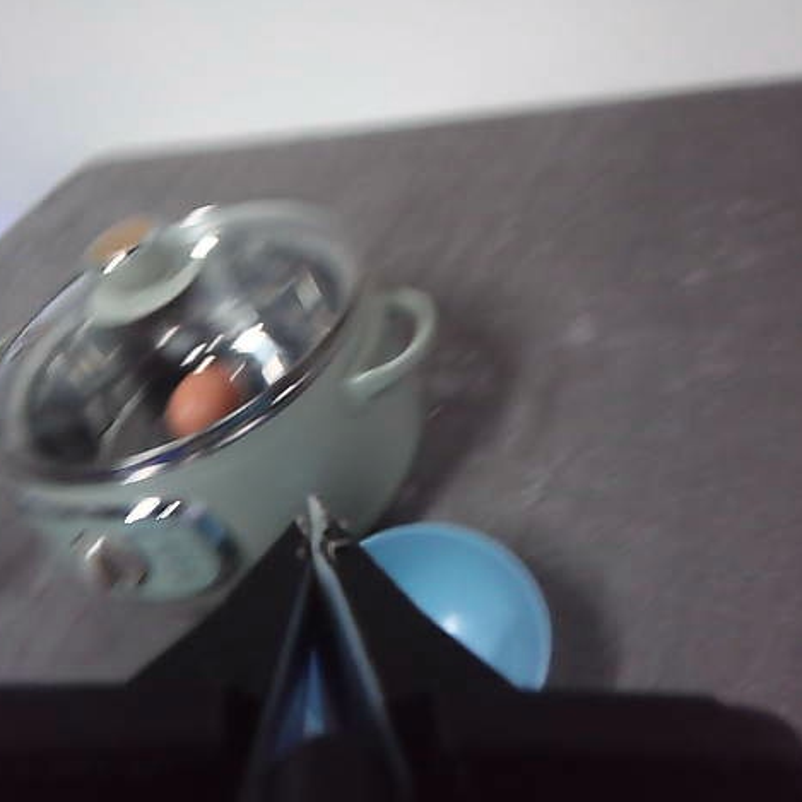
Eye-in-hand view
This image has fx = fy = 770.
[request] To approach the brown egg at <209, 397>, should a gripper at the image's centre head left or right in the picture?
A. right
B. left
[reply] B. left
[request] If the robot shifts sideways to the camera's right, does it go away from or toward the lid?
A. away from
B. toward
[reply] A. away from
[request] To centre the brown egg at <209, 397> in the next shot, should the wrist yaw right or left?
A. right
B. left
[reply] B. left
